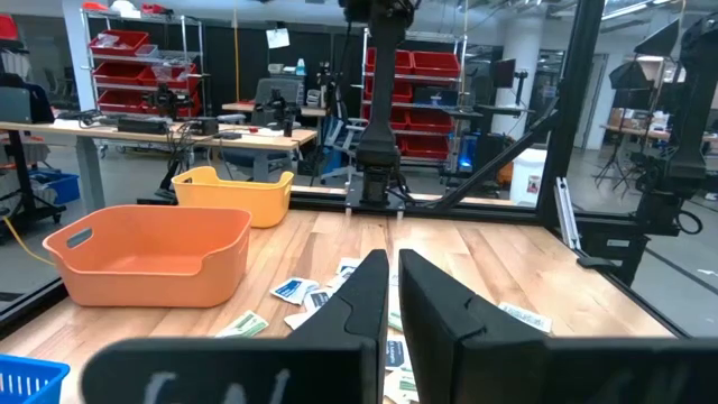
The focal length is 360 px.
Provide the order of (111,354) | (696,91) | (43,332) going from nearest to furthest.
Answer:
(111,354) → (43,332) → (696,91)

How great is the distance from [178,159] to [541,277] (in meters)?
1.982

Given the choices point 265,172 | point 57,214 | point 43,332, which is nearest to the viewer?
point 43,332

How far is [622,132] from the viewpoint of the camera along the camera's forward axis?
15.521 feet

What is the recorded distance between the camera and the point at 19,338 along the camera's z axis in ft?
1.164

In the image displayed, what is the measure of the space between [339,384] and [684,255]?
376.4 cm

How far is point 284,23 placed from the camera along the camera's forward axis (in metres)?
4.539

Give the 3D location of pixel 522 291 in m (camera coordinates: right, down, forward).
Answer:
(0.222, 0.119, 0.500)

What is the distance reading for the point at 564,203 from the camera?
0.711 metres

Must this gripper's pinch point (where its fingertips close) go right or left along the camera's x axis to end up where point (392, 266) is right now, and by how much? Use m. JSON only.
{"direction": "right", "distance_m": 0.036}

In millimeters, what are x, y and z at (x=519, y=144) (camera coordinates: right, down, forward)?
(312, -121, 715)

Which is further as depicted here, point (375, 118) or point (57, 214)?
point (57, 214)

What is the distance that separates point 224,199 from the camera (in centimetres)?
63.1

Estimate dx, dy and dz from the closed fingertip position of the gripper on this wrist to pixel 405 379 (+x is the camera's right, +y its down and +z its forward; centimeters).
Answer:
(3.0, 14.0, 22.0)

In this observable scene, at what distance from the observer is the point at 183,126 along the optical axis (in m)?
2.083

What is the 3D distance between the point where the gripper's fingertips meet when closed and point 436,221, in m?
0.658

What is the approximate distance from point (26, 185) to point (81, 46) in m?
2.595

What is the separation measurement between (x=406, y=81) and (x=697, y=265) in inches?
125.90

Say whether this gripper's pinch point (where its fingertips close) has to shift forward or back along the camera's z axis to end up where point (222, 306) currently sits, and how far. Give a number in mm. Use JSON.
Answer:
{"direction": "forward", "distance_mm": 313}

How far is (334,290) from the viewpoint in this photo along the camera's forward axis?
1.562ft

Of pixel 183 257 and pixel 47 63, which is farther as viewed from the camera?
pixel 47 63

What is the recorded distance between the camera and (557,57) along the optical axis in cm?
425.3

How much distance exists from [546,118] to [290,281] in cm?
56.9

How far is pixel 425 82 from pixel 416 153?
84.4cm

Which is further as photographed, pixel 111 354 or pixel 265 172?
pixel 265 172

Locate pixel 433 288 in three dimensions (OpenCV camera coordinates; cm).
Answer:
(1.5, 1.8, 7.8)

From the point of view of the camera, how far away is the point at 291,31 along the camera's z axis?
455.0 centimetres
